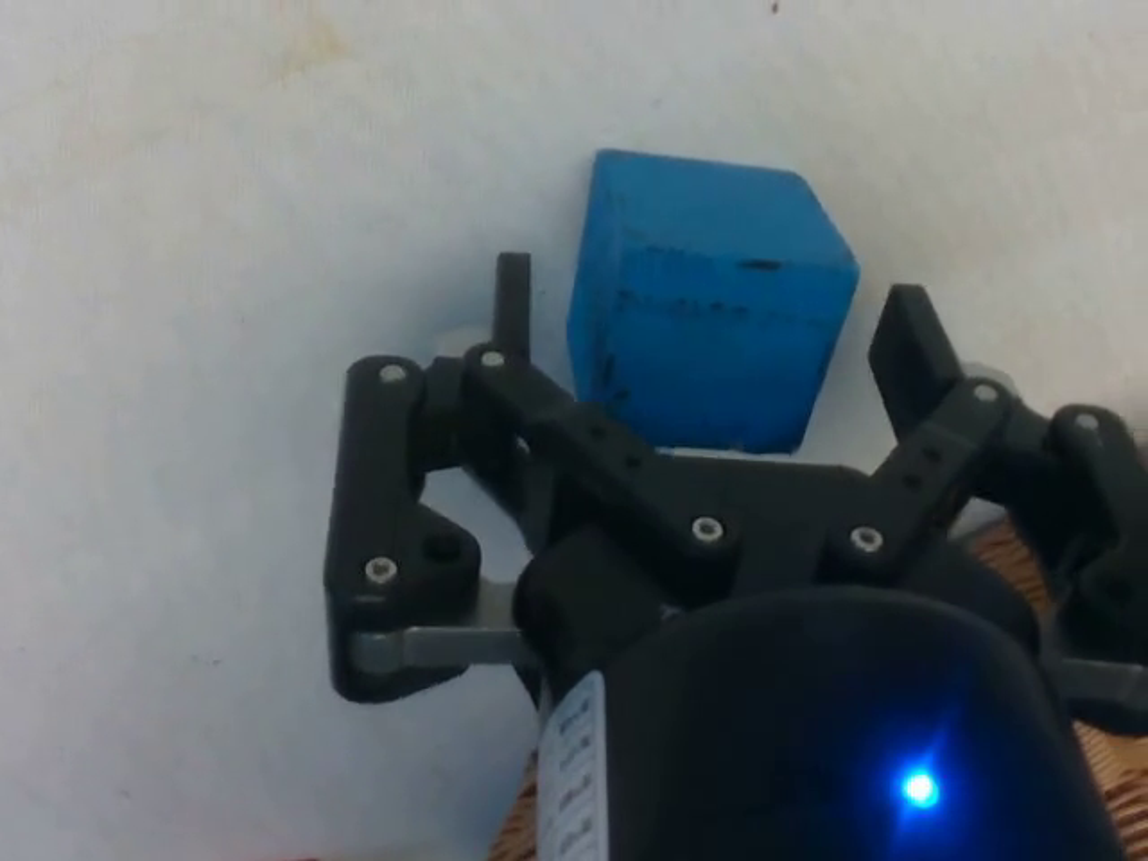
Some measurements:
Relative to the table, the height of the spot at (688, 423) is 0.05 meters.
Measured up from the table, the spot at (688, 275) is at 0.05 meters.
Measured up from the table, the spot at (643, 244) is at 0.05 meters.
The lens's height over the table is 0.24 meters.
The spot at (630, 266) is 0.05 meters above the table.
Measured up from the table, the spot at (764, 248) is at 0.05 meters.
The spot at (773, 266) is 0.05 meters above the table.
